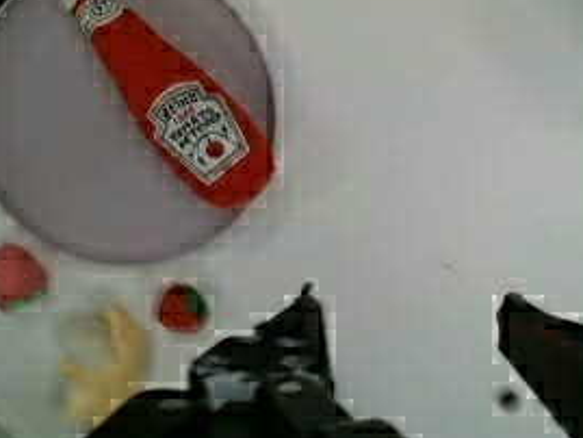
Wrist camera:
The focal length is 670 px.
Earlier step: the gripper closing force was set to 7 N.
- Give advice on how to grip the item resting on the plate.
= Grip it gently across its narrower middle so it doesn't get squashed or slip, and lift it clear of the rim.
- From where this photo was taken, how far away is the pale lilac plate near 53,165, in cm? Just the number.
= 55.3
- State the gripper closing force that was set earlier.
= The gripper closing force was set to 7 N.
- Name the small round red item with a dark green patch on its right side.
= A toy strawberry, by its look
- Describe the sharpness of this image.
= The image is somewhat soft and low-resolution, with blocky compression artifacts.
